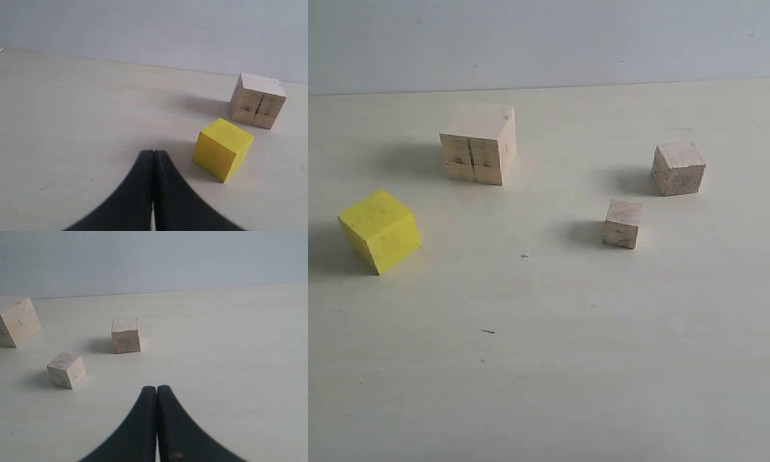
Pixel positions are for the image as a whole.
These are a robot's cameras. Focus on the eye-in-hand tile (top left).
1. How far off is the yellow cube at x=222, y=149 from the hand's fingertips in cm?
23.4
